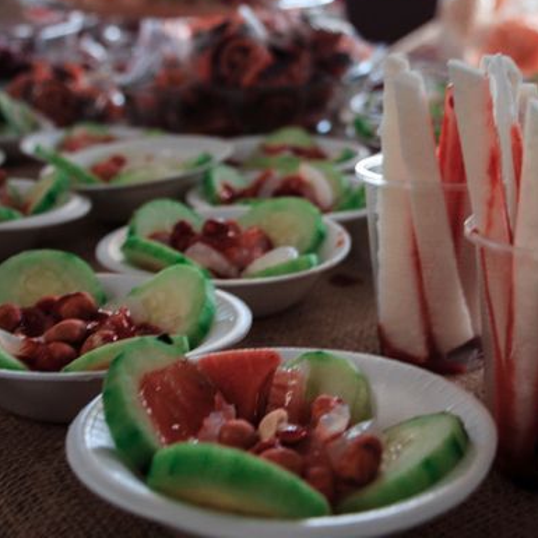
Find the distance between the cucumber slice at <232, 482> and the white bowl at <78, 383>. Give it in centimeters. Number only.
14.8

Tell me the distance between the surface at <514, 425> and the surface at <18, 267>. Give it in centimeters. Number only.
27.1

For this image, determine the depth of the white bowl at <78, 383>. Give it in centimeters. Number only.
71.5

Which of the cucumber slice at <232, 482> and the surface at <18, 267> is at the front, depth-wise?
cucumber slice at <232, 482>

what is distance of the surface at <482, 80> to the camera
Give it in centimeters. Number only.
68.8

